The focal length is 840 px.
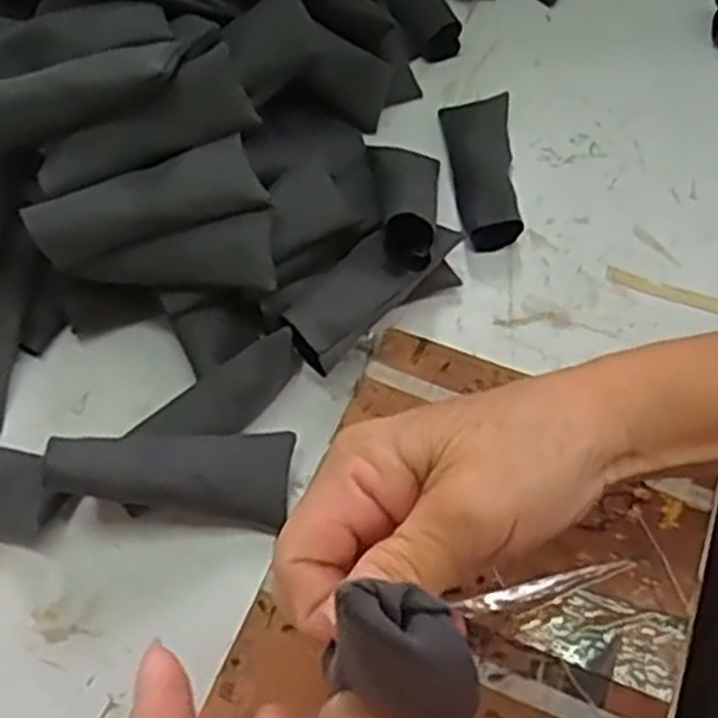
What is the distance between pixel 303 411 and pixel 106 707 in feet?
0.490

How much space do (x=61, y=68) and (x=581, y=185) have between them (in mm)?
285

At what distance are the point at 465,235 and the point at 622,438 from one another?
217 millimetres

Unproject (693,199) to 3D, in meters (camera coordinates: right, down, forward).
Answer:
(0.196, -0.093, 0.466)

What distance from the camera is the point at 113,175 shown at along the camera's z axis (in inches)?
16.08

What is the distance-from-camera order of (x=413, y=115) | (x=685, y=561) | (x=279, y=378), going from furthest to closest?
(x=413, y=115)
(x=279, y=378)
(x=685, y=561)

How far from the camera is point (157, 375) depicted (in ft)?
1.477

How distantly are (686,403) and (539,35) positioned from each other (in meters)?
0.350

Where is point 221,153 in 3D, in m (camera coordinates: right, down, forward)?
(-0.066, -0.101, 0.408)

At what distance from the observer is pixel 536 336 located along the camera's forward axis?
0.441 m

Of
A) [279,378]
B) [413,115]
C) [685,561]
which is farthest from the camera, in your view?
[413,115]

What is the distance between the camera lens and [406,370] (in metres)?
0.426

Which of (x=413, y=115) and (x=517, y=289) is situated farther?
(x=413, y=115)

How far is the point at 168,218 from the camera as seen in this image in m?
0.409

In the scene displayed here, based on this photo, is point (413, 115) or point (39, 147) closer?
point (39, 147)

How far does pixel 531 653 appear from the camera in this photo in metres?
0.364

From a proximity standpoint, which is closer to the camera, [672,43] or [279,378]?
[279,378]

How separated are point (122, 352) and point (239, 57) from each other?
0.166 meters

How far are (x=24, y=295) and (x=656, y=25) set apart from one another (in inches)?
16.85

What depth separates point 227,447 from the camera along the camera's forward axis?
1.312 ft

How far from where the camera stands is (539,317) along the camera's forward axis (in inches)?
17.49

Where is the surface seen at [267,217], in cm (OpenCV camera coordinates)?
(-4.5, -7.1, 41.6)

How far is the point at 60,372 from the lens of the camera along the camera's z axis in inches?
18.17
